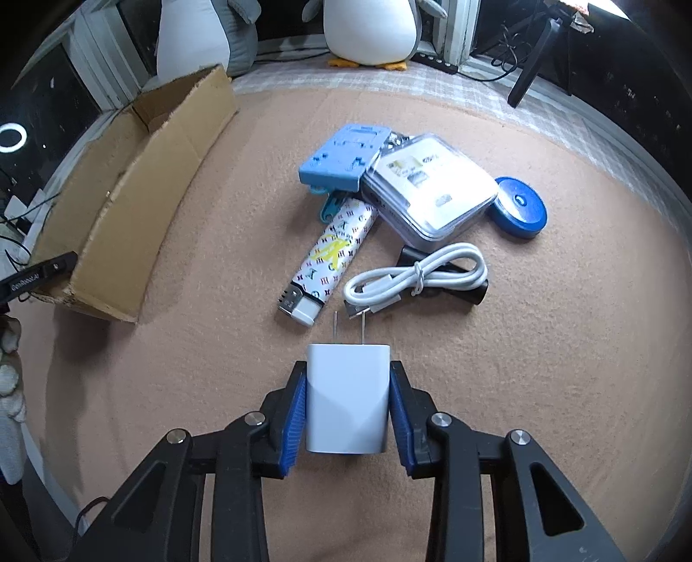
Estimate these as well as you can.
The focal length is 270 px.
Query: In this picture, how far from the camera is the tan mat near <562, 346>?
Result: 12.9cm
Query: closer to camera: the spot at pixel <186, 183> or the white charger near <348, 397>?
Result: the white charger near <348, 397>
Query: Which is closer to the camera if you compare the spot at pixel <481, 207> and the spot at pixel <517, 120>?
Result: the spot at pixel <481, 207>
